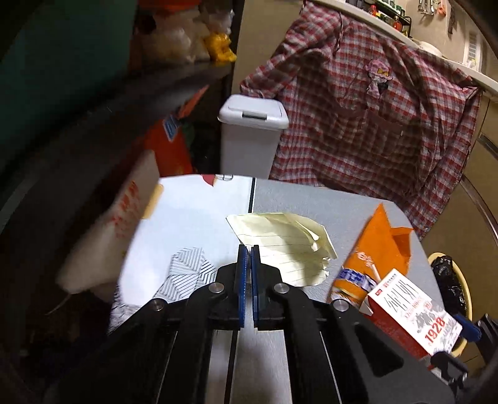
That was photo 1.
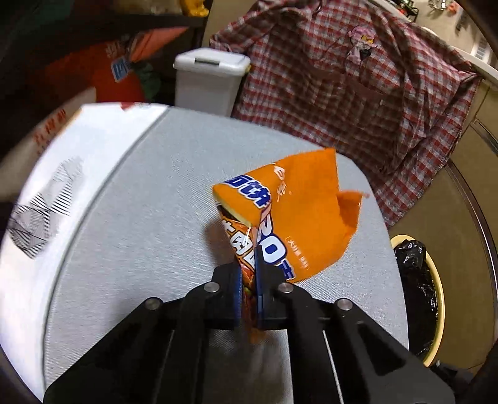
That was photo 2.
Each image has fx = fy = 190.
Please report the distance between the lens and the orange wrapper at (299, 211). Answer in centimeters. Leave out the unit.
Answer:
16.9
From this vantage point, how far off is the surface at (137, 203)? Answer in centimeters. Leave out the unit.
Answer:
14.8
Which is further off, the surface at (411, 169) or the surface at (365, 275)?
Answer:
surface at (411, 169)
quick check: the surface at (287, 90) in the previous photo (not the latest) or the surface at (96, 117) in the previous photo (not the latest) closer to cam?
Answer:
surface at (96, 117) in the previous photo (not the latest)
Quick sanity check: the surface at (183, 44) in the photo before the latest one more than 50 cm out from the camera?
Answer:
Nope.
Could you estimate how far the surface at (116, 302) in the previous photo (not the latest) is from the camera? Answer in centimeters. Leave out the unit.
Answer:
14.4
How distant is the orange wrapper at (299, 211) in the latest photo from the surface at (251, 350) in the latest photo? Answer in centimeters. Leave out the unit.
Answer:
12.4
